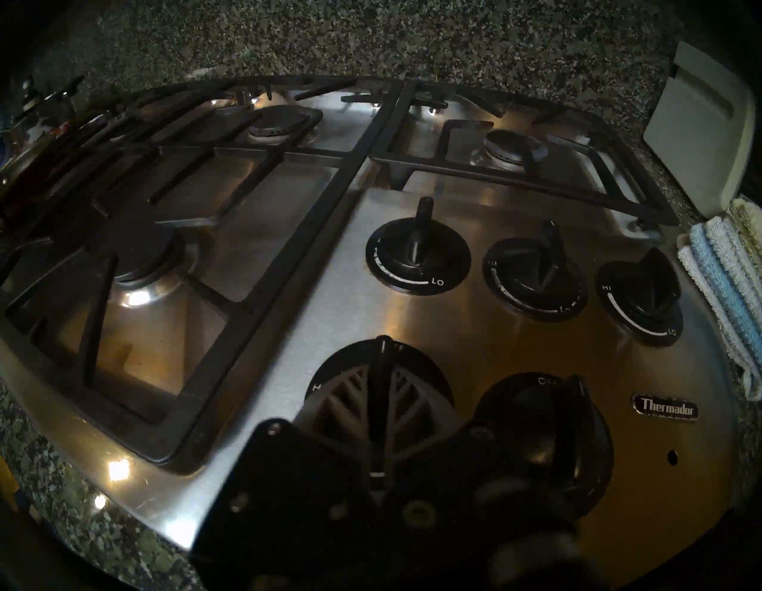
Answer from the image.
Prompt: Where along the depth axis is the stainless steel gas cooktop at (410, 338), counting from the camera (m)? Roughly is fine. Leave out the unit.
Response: 0.15

